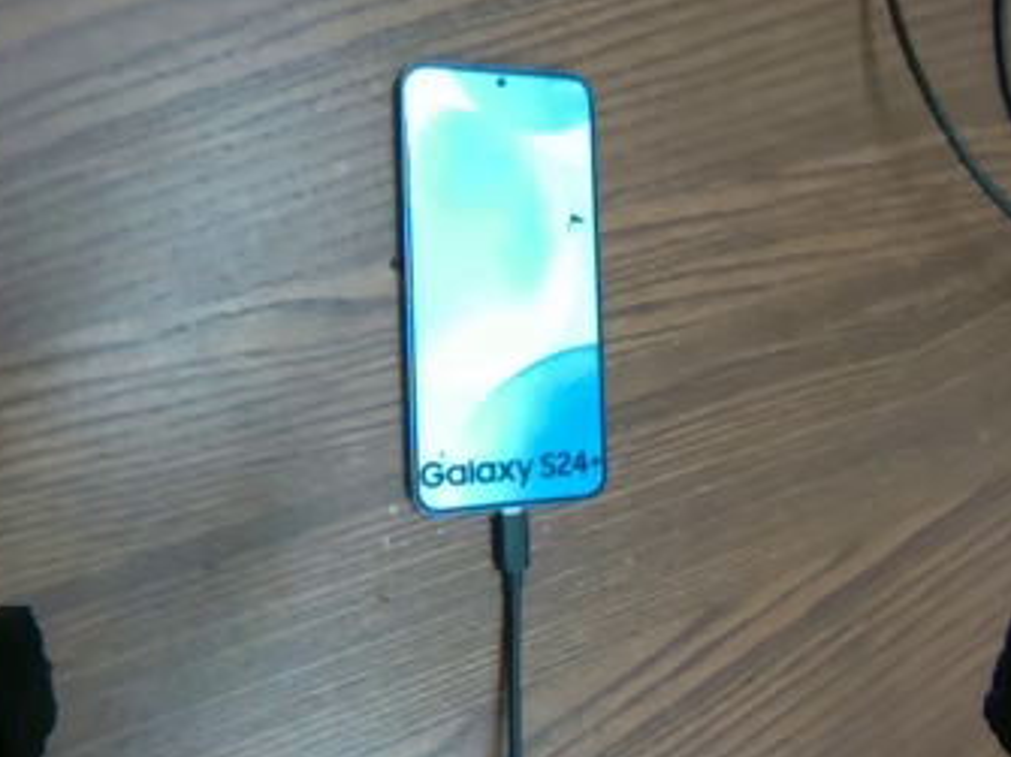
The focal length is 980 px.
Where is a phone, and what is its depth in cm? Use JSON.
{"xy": [496, 122], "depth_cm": 35.1}
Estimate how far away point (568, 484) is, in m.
0.357
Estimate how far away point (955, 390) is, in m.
0.447
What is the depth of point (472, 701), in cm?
34.9
